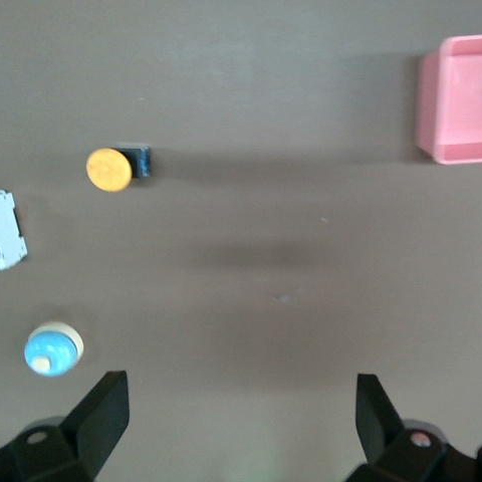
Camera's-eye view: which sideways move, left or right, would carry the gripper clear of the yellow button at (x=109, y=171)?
right
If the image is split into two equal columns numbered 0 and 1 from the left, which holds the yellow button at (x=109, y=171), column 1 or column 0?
column 0
